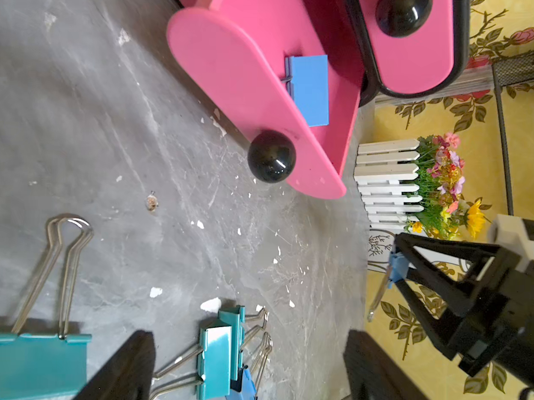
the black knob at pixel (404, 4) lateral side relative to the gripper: right
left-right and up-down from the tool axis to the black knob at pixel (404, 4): 9.4 centimetres right / 10.1 centimetres up
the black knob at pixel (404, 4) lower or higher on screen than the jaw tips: higher
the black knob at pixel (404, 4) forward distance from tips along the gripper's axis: 13.2 centimetres
